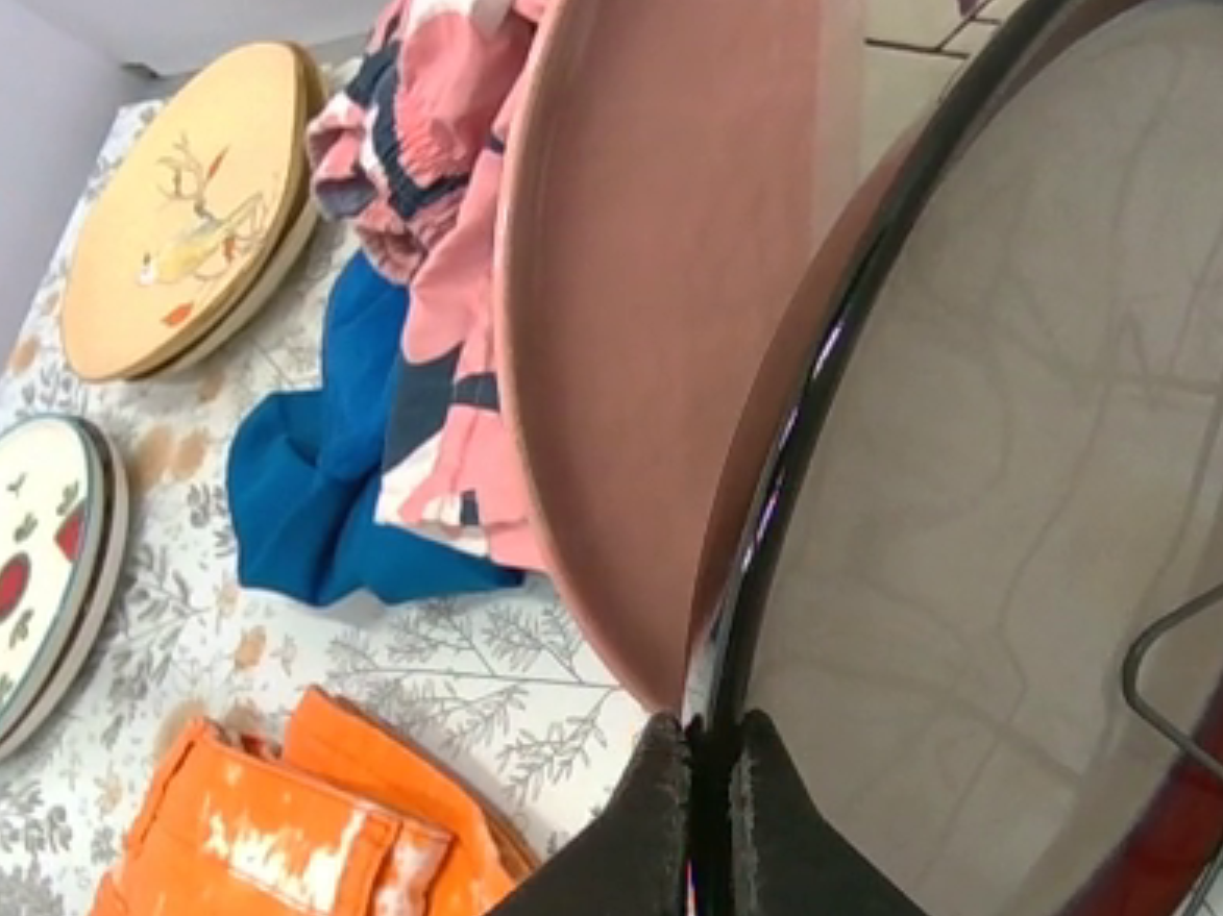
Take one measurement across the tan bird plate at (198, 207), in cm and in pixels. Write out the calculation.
True size ≈ 20.0 cm
Edges: (101, 379), (290, 45)
Apparent size = √((290 - 101)² + (379 - 45)²) = 384 px
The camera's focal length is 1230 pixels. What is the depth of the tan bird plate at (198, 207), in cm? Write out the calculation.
Depth = focal length · true size / apparent size = 1230 · 20.0 / 384 = 64.1 cm
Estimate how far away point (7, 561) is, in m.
0.668
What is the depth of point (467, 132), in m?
0.375
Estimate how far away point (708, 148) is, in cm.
20.4
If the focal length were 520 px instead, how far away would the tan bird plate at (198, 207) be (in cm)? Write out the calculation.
Depth = focal length · true size / apparent size = 520 · 20.0 / 384 = 27.1 cm
